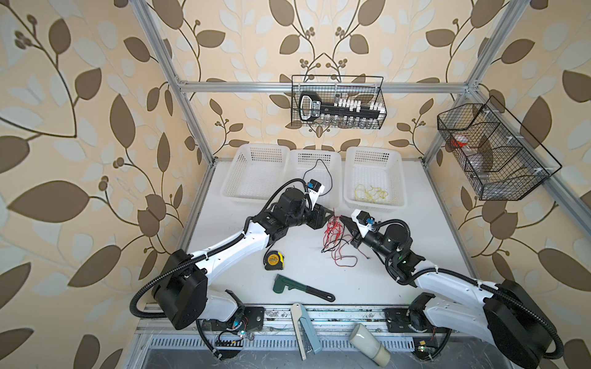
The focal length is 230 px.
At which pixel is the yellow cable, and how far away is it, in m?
(375, 195), 1.058 m
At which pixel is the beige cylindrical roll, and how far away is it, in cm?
(359, 337), 67.2 cm
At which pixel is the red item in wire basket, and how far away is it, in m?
(461, 144), 0.824 m
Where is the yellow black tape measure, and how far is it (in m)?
(275, 260), 0.852 m
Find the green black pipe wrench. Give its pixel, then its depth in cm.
(281, 281), 81.9 cm
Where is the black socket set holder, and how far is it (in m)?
(311, 106), 0.853 m
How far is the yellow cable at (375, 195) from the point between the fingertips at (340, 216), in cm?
35.9
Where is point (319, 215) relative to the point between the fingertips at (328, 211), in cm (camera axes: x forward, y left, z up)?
-10.4, 3.9, 0.1
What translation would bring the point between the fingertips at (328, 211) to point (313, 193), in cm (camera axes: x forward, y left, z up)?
-7.9, 5.4, 6.5
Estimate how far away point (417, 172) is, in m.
1.174
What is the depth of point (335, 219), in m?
0.773
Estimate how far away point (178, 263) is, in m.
0.435
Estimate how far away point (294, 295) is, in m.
0.813
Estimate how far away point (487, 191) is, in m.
0.660
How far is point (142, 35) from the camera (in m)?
0.773
